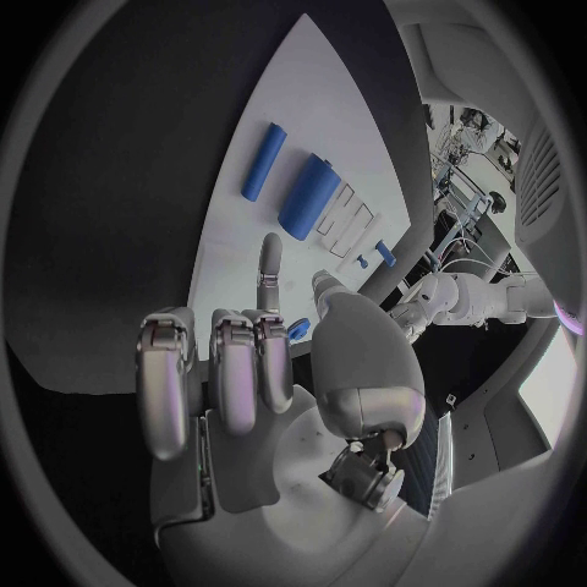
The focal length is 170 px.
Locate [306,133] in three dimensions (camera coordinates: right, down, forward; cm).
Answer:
(1.4, -10.8, 11.3)

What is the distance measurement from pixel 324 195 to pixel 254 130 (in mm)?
69

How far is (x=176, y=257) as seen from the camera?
13.4 centimetres

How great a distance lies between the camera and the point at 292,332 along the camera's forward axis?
34.9 cm

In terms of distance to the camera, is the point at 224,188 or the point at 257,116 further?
the point at 224,188

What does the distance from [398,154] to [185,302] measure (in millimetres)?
321

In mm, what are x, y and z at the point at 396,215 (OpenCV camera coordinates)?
(204, -118, 261)

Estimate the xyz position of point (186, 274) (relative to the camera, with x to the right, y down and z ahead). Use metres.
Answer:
(-0.109, -0.015, 0.152)

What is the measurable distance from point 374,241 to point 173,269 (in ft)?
1.012

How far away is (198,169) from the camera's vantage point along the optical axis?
0.099 m

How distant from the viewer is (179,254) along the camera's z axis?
134 millimetres

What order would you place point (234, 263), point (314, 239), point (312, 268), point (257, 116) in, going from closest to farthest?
point (257, 116) → point (234, 263) → point (314, 239) → point (312, 268)

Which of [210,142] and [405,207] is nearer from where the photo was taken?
[210,142]

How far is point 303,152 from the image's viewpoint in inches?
4.89

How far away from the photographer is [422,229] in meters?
0.383

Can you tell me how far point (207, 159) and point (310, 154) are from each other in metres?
0.088

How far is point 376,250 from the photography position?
0.296 metres

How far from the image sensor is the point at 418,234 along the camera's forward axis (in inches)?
15.33

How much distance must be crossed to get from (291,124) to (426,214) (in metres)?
0.435

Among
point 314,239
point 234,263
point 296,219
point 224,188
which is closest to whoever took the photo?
point 224,188

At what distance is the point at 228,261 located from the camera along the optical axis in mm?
165

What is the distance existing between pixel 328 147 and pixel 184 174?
0.127 metres
